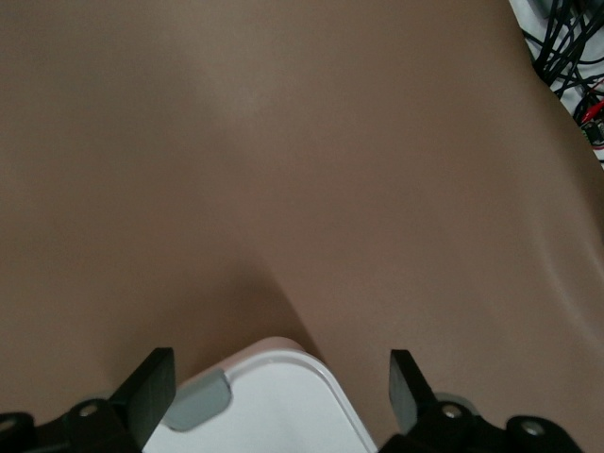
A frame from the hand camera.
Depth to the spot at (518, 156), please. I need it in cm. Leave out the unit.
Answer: 49.0
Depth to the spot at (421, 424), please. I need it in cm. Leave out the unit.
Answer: 9.9
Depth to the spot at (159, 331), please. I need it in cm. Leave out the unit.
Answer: 48.5
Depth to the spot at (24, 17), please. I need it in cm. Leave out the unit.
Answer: 46.2
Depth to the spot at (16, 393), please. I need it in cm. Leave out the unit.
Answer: 48.1
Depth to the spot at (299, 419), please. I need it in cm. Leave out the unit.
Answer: 33.7
